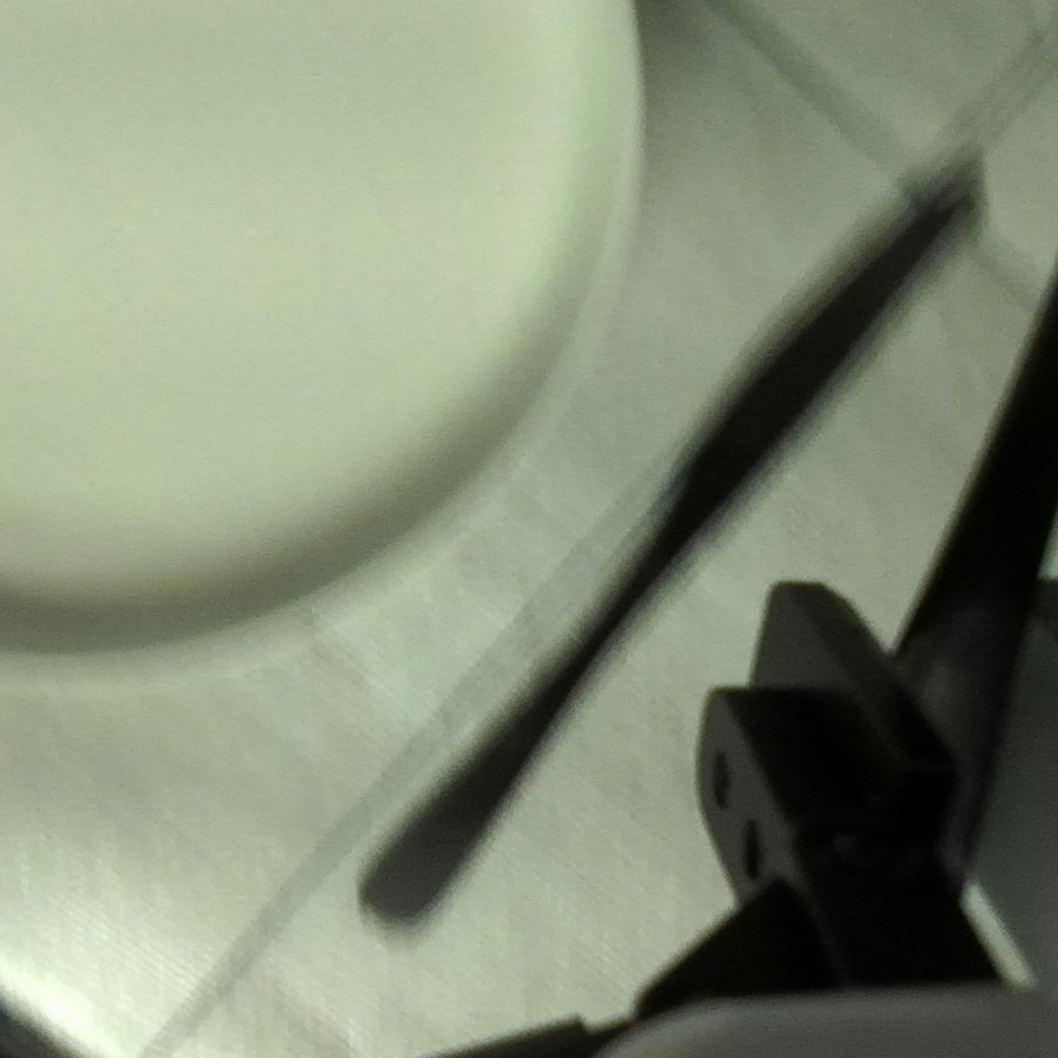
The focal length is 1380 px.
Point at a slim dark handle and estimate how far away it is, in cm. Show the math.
Pixel: (415, 867)
Edge pixels: (378, 913), (957, 169)
Apparent size = √((957 - 378)² + (913 - 169)²) = 943 px
Physical size ≈ 23.6 cm
Distance = focal length · physical size / apparent size = 1380 · 23.6 / 943 = 34.5 cm
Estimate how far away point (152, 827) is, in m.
0.35
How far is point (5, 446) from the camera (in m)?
0.33
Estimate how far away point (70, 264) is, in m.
0.33
